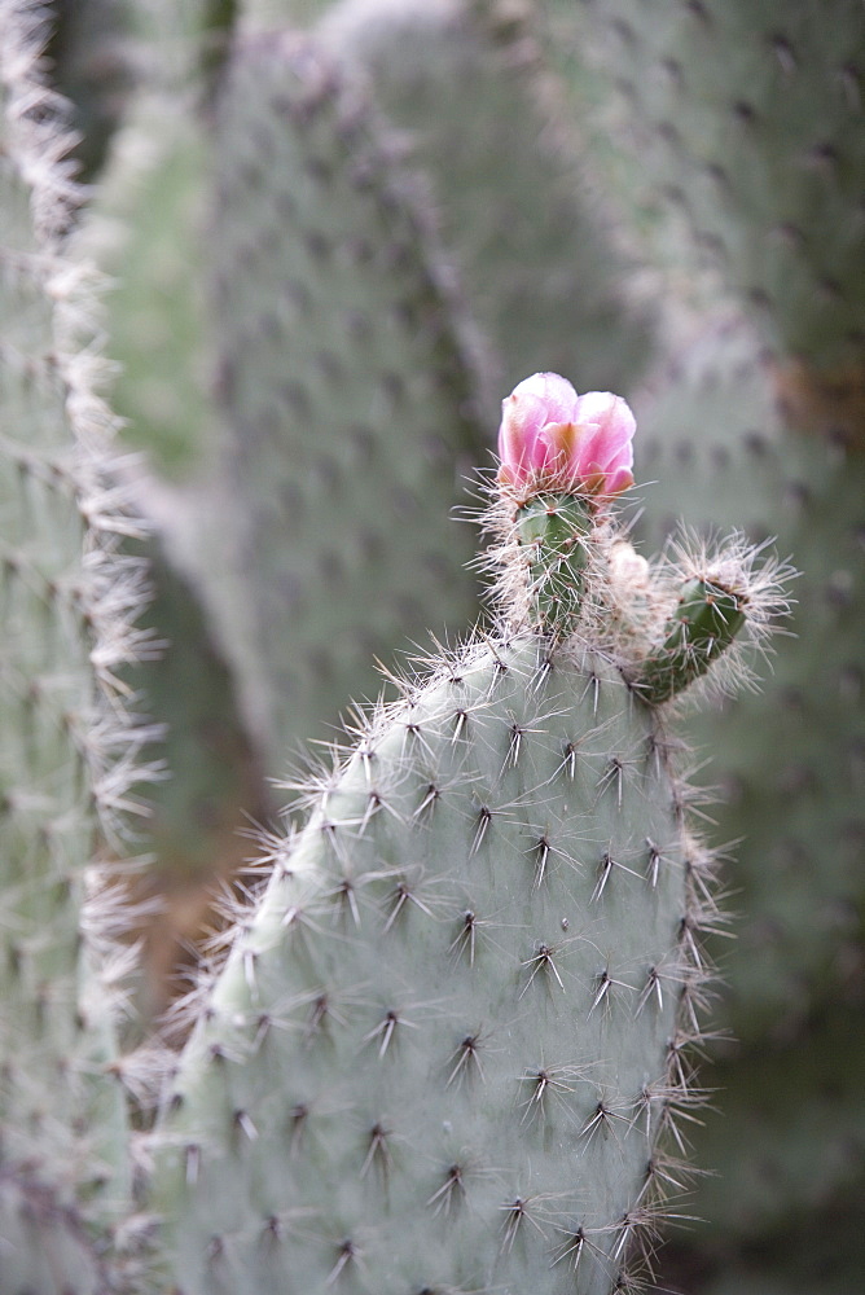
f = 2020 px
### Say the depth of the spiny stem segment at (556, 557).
Looks like 540 millimeters.

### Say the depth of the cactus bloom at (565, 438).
Looks like 535 millimeters.

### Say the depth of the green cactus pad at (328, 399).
Looks like 891 millimeters.

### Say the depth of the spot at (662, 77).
Looks like 725 millimeters.

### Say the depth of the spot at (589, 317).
Looks like 1063 millimeters.

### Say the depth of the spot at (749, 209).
Looks like 737 millimeters.

